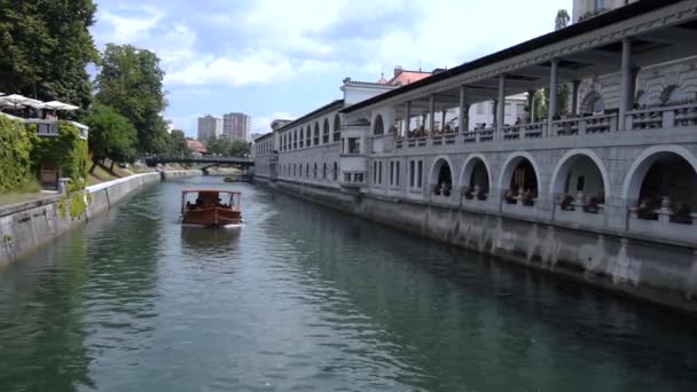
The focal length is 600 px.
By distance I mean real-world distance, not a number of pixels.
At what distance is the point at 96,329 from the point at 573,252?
15061mm

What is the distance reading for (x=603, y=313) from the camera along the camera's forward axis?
16391 mm

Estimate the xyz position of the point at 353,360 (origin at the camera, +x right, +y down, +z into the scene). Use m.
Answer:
(0.11, 3.45, 12.58)

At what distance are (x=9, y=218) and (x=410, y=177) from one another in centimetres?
2312

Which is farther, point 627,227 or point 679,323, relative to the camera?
point 627,227

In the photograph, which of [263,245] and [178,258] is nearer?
[178,258]

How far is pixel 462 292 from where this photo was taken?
63.2 ft

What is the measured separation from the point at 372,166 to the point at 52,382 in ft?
117

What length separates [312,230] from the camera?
36.3 m

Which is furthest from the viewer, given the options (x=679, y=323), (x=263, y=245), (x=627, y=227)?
(x=263, y=245)

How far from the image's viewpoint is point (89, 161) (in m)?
62.6

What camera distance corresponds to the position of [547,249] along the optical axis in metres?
22.0

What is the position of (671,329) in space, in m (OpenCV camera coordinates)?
(7.90, 3.27, 14.68)

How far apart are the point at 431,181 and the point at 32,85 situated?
105 ft

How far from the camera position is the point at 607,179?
1948cm

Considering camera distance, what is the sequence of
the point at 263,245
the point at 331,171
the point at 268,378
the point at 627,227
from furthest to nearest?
the point at 331,171, the point at 263,245, the point at 627,227, the point at 268,378

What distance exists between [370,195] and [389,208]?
183 inches

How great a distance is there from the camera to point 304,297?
1814 cm

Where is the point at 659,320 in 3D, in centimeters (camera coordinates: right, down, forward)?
(798, 319, 1538)

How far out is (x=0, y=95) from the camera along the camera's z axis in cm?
3844

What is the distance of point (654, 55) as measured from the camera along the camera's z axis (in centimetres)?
2350

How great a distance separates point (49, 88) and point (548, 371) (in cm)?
4684

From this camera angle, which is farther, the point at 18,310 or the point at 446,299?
the point at 446,299
